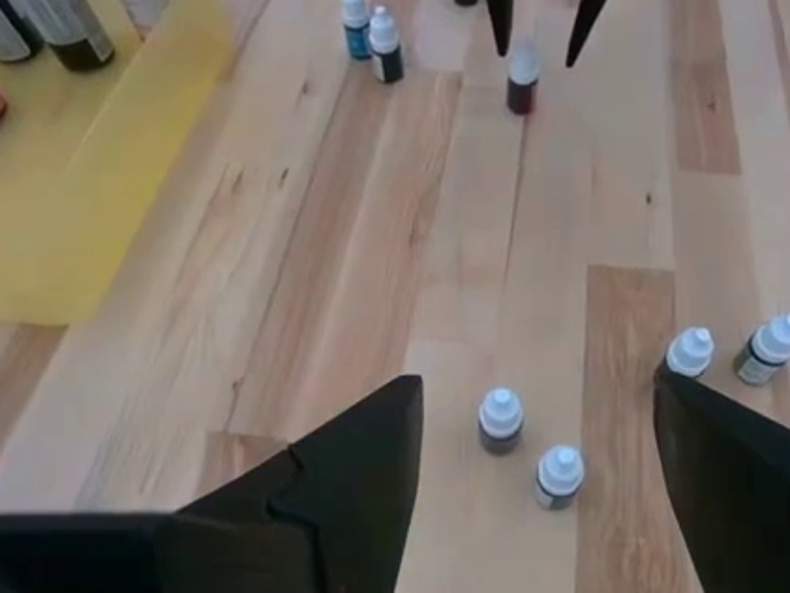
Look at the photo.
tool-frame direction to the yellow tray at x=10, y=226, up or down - down
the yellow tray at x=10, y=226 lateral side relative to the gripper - left
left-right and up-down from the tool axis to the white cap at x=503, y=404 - left by 4 mm; down by 67 mm
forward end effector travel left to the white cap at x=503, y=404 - 118 mm
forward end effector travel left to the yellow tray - 237 mm
